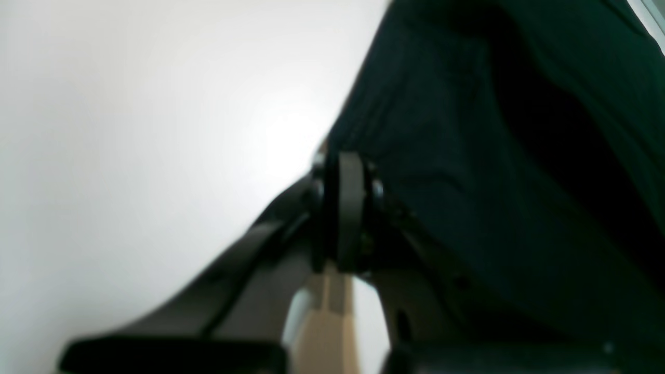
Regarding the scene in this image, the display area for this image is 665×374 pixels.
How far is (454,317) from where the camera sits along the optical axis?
2.11 inches

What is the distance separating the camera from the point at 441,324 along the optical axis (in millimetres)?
58

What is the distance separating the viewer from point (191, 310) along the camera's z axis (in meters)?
0.051

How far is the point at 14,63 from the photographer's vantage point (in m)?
0.098

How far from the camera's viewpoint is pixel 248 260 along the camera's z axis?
66mm

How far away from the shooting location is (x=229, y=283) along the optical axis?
59 millimetres

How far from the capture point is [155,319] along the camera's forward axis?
1.94 inches

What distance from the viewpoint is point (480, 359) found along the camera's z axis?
1.51 inches
